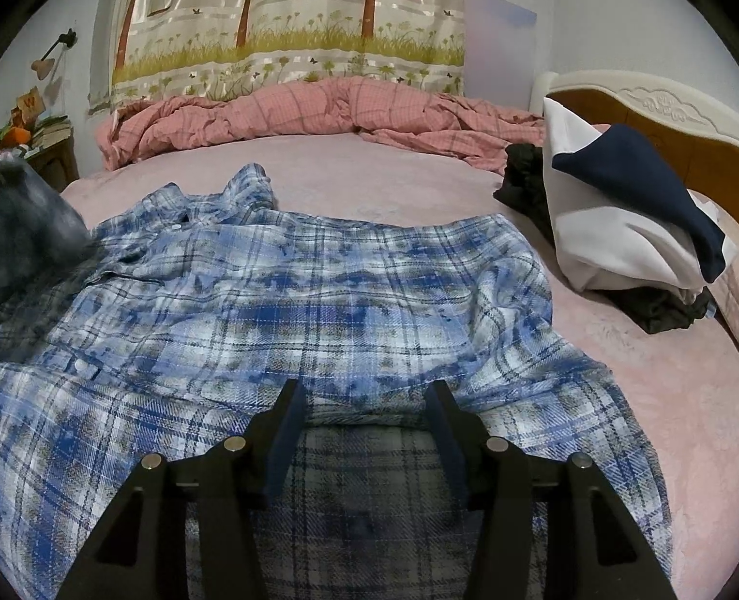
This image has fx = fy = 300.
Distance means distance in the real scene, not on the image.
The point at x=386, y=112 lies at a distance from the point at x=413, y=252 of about 0.705 m.
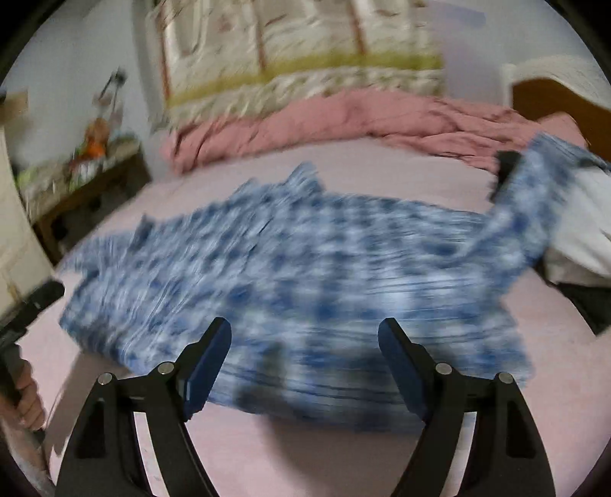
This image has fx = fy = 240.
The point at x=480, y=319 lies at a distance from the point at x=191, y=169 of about 1.096 m.
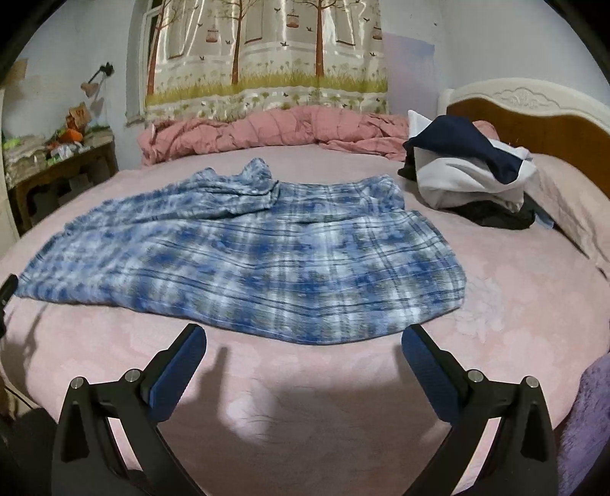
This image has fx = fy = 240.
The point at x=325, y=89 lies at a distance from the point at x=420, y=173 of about 1.124 m.
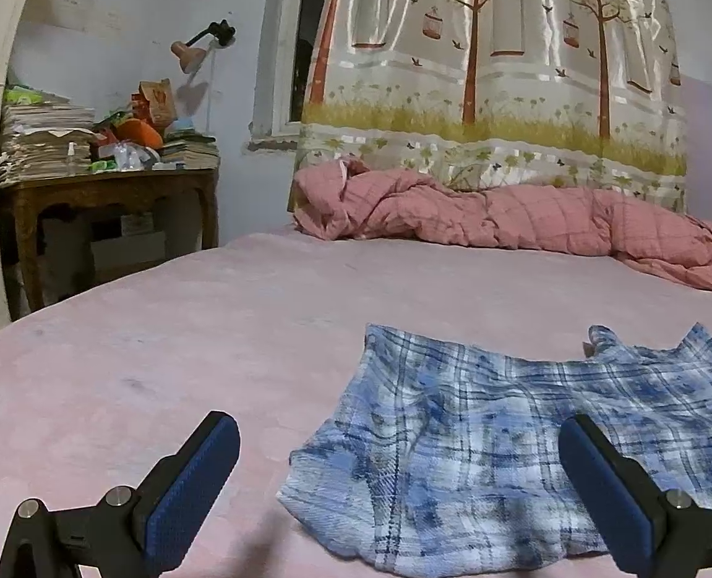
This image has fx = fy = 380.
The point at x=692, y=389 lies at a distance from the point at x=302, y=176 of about 1.046 m.
